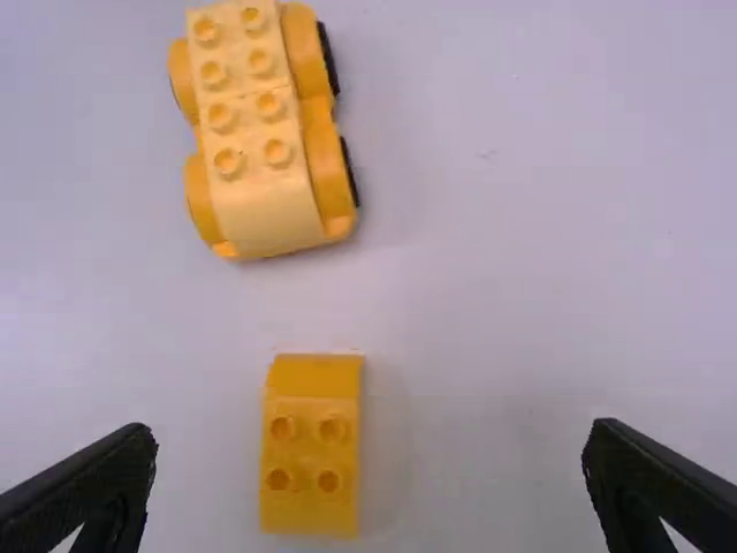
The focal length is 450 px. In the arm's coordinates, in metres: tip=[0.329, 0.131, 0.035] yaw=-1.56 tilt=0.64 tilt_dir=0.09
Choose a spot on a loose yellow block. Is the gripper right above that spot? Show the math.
Loose yellow block: at (312, 462)
Spot straight below the gripper: (385, 412)
Error right in the image ≈ -0.022 m
Error up in the image ≈ -0.014 m
Image right, in the arm's axes = (cos(yaw), sin(yaw)) = (cos(-1.56), sin(-1.56)) = (0.011, -1.000)
Image up, in the arm's axes = (-sin(yaw), cos(yaw)) = (1.000, 0.011)
Move = error right * image right + error up * image up = -0.022 * (0.011, -1.000) + (-0.014) * (1.000, 0.011) = (-0.014, 0.022) m
Target = tip + move = (0.329, 0.131) + (-0.014, 0.022) = (0.315, 0.153) m
Length of the move = sqrt((-0.014)^2 + 0.022^2) = 0.026 m
Lined up (within 0.02 m)? 0.026 >= 0.02, so no
